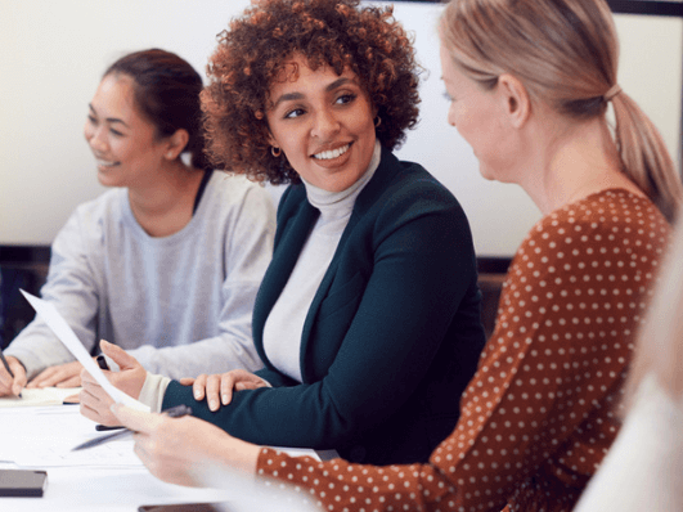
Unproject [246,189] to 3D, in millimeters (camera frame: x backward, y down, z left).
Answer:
(-2370, -199, 287)

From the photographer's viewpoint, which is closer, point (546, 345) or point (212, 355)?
point (546, 345)

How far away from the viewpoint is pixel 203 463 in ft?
3.32

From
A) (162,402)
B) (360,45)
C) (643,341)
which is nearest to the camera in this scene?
(643,341)

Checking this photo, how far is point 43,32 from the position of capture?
299 centimetres

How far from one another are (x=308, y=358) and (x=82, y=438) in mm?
436

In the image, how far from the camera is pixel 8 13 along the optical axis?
2.97m

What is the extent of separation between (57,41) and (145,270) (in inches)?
46.9

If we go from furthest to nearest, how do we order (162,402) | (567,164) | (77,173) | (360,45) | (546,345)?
(77,173), (360,45), (162,402), (567,164), (546,345)

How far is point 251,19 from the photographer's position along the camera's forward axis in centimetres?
176

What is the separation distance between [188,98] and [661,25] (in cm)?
208

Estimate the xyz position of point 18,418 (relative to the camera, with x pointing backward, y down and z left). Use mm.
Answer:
(-1495, 312, 618)

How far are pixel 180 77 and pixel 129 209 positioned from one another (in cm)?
44

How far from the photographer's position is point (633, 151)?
1.05m

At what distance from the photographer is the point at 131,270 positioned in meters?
2.36

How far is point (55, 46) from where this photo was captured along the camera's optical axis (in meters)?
3.00

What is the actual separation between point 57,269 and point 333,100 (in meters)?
1.10

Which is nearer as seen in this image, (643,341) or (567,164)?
(643,341)

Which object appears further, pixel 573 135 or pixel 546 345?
pixel 573 135

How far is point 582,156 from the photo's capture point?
3.46ft

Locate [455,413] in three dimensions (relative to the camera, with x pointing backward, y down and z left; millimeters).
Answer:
(-1448, 285, -207)

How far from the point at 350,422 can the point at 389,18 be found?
1.01 metres

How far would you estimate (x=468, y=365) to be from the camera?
145cm
